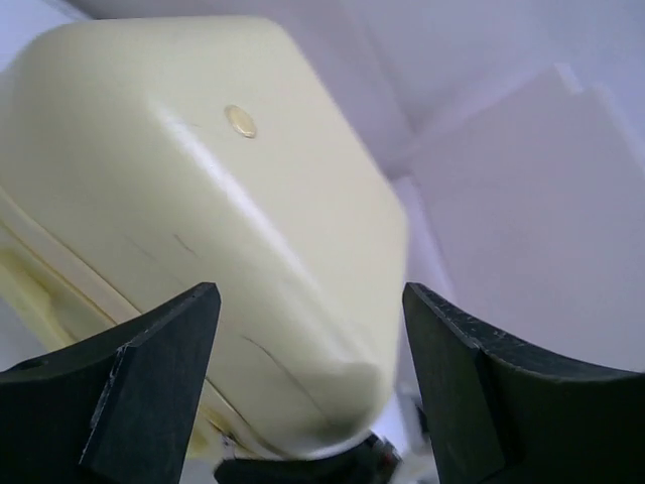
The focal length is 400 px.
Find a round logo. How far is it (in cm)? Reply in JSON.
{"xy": [240, 121], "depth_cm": 28.9}
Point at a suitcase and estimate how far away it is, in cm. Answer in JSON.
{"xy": [203, 232], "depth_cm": 23.0}
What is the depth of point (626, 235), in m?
0.689
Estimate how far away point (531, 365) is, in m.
0.071
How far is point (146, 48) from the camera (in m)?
0.241
